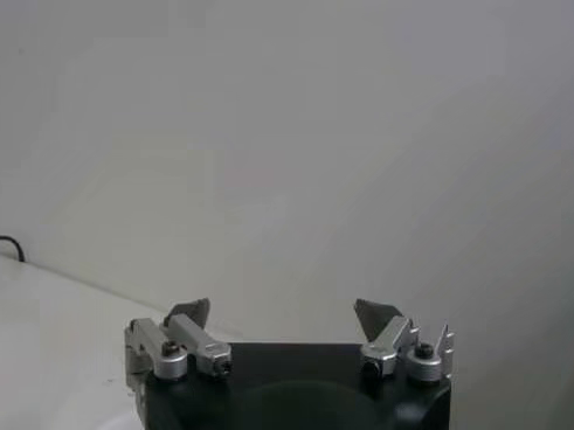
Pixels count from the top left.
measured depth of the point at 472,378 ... 54.2 cm.
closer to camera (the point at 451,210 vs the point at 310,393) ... The point at 310,393.
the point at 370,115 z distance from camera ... 52.0 cm.
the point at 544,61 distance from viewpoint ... 48.8 cm.
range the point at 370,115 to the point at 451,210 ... 16.8 cm.
